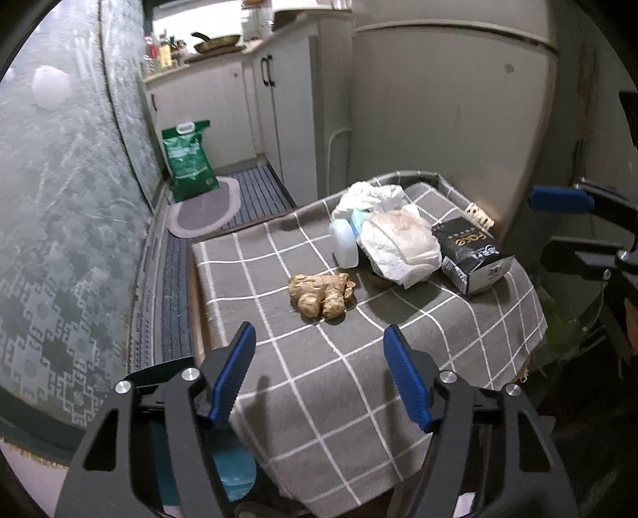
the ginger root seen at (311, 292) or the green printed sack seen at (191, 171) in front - the ginger root
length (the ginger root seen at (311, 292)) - 4 cm
